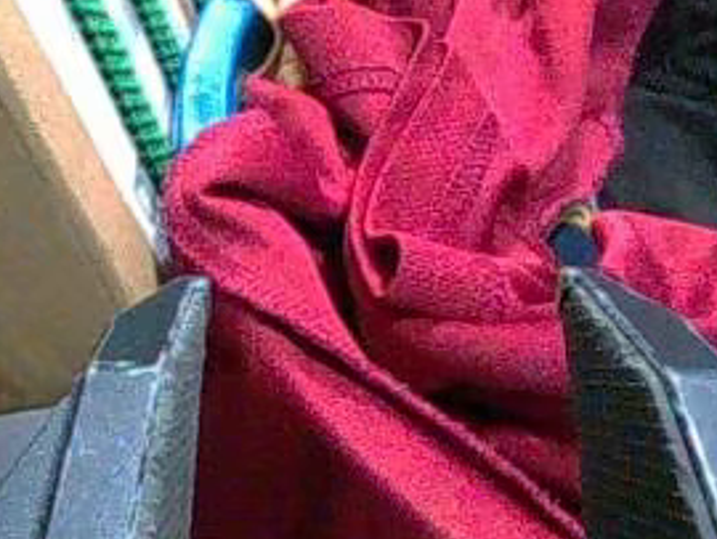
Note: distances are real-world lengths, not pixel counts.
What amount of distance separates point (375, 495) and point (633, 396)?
11.8 cm

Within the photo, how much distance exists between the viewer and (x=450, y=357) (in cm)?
21.4

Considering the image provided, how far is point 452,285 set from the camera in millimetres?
219

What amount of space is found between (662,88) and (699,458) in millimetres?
356

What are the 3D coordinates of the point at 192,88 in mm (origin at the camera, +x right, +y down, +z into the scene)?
(-42, -46, 269)

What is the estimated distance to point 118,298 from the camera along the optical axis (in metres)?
0.224

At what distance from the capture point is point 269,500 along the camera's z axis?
22.7cm

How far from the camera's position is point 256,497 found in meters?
0.231

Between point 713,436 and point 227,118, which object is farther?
point 227,118

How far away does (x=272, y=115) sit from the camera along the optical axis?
10.69 inches

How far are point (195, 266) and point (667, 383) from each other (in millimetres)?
149

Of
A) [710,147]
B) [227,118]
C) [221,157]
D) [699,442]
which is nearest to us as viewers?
[699,442]

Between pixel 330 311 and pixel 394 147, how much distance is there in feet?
0.185

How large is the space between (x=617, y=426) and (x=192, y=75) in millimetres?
199

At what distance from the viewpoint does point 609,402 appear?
0.098 m

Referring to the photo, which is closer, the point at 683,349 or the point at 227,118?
the point at 683,349

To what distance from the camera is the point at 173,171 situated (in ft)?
0.767

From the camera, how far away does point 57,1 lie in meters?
0.207

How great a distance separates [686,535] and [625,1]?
31.1 centimetres

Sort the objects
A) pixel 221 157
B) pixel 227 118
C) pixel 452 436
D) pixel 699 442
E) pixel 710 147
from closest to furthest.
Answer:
pixel 699 442, pixel 452 436, pixel 221 157, pixel 227 118, pixel 710 147

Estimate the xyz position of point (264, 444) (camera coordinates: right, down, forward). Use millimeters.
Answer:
(-19, 35, 223)

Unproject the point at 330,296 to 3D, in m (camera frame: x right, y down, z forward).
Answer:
(-0.006, 0.005, 0.228)

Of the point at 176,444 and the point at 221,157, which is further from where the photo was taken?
the point at 221,157
